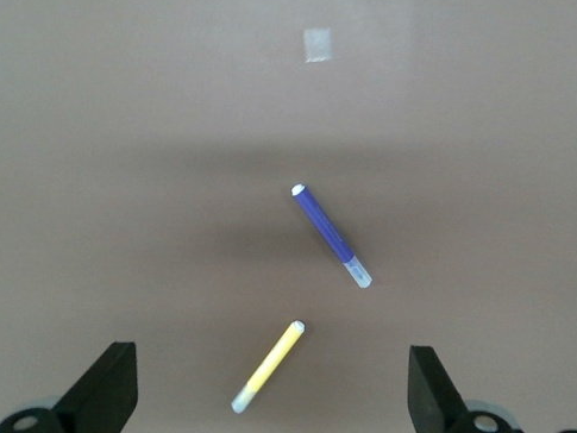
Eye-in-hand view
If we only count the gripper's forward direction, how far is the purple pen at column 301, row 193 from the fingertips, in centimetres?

31.5 centimetres in the pointing direction.

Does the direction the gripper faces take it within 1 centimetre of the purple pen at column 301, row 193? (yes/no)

no

